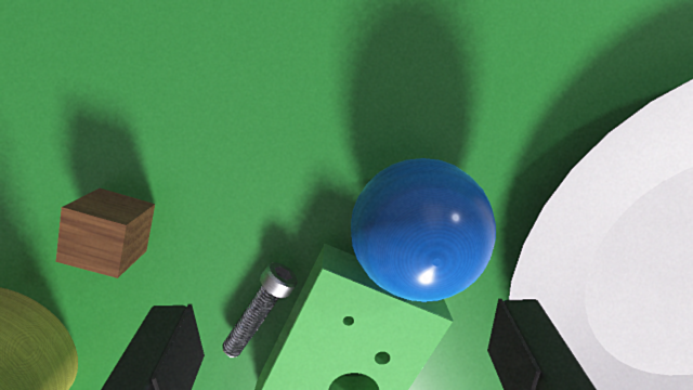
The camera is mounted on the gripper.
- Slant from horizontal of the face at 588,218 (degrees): 21 degrees
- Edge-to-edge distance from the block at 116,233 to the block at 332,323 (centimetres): 9 cm
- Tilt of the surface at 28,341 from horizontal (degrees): 86 degrees
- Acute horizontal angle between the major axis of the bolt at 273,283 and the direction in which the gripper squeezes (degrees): 56 degrees
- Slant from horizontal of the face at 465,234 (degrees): 26 degrees
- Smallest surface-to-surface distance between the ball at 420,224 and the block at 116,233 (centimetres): 10 cm
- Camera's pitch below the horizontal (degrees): 72 degrees
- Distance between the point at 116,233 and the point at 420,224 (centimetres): 14 cm
